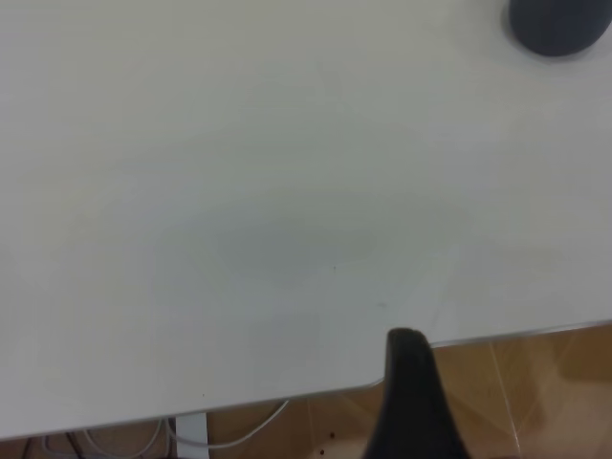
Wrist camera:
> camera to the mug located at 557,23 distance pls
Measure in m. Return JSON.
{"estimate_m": 0.541}
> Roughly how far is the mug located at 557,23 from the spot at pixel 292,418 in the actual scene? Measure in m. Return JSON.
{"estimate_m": 1.150}
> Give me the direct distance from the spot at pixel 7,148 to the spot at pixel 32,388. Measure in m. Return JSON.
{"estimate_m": 0.222}
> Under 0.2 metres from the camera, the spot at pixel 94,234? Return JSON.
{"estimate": false}
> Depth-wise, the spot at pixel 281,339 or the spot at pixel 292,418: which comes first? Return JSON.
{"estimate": "spot at pixel 281,339"}
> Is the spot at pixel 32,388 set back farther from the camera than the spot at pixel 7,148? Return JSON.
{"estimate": false}
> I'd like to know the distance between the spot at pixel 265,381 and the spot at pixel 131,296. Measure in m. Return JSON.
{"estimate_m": 0.132}
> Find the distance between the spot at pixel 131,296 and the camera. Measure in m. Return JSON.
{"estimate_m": 0.489}
